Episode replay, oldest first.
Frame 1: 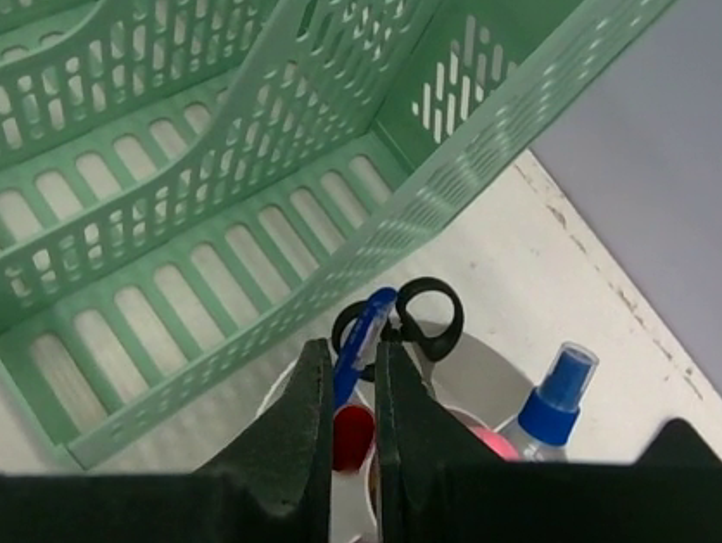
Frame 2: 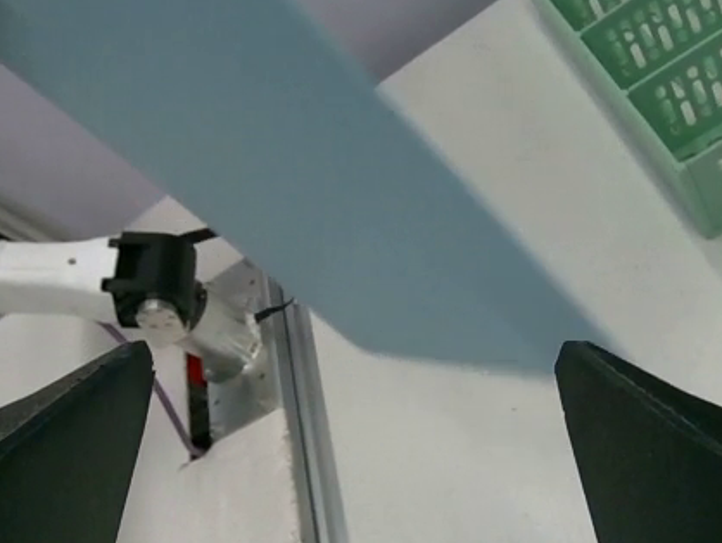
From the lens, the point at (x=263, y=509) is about 597 mm away.
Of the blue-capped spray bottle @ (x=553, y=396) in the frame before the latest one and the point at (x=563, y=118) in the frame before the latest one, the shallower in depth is the blue-capped spray bottle @ (x=553, y=396) in the frame before the latest one.
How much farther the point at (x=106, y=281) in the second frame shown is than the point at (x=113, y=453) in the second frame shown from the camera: 449 mm.
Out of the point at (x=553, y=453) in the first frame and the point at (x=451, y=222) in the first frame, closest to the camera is the point at (x=553, y=453) in the first frame.
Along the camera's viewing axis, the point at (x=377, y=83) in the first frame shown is 375 mm out.
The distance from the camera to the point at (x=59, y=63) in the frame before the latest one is 318 mm.
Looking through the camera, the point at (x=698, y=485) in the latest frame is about 88 mm away.
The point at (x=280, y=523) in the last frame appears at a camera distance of 579 mm.
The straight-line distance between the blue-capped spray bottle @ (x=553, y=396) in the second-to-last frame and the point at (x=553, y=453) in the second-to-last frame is 27 mm.
